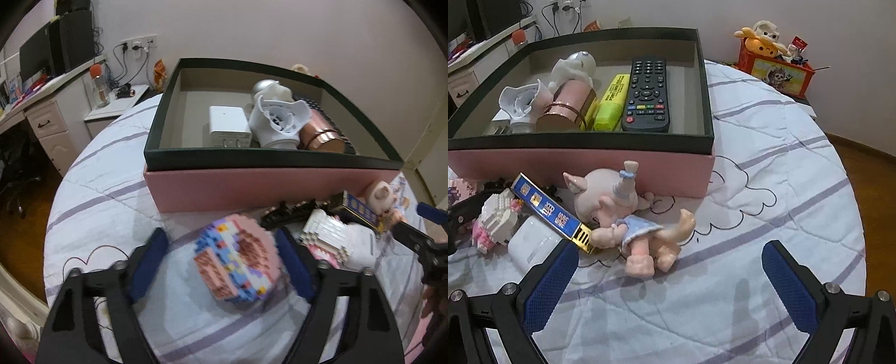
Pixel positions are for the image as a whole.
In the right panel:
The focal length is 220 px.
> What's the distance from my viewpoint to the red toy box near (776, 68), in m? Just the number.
0.76
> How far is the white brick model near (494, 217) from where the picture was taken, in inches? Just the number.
5
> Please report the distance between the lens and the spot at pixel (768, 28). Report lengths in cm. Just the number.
65
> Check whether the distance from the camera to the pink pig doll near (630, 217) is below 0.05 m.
nope
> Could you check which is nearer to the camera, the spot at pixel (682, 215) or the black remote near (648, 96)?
spot at pixel (682, 215)
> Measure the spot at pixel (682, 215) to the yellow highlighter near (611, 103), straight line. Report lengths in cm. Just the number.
14
